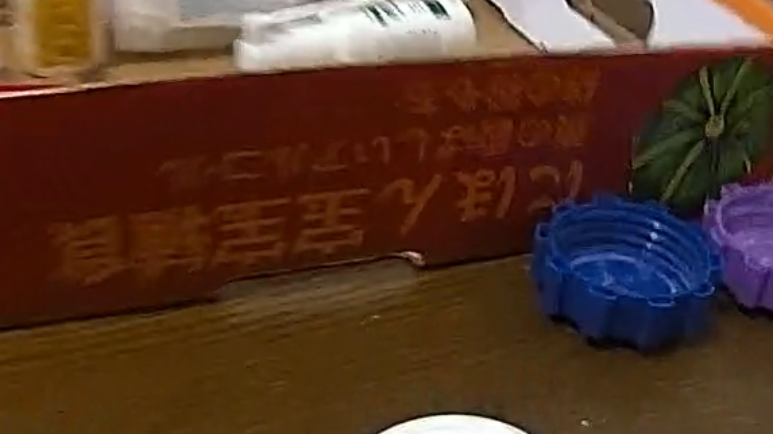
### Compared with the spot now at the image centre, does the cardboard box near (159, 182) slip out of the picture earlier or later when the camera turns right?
Earlier

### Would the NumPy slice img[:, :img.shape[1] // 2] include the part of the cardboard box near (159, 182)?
Yes

